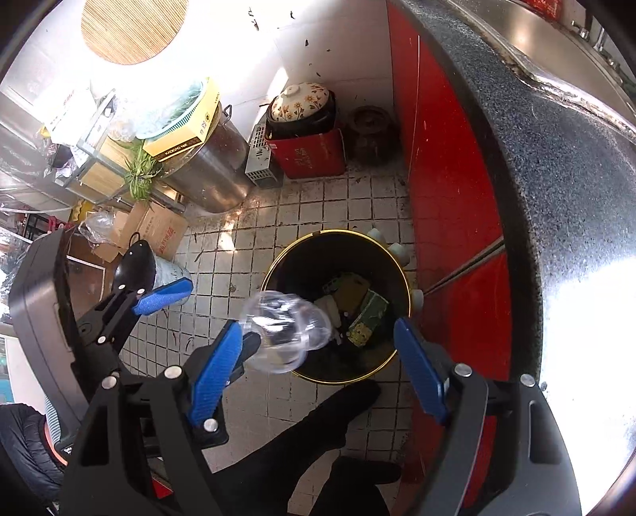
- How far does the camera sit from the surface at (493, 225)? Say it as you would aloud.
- nineteen centimetres
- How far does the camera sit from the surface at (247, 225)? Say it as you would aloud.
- one hundred five centimetres
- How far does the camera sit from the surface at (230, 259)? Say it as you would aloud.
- one hundred three centimetres
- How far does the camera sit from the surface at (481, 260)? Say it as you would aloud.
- twenty-two centimetres
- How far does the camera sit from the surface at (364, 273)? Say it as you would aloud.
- fifty-six centimetres
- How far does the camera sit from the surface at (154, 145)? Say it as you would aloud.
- sixty-five centimetres
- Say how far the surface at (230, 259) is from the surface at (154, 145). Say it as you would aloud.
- fifty-nine centimetres
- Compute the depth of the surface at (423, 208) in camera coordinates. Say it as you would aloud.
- fifty-six centimetres
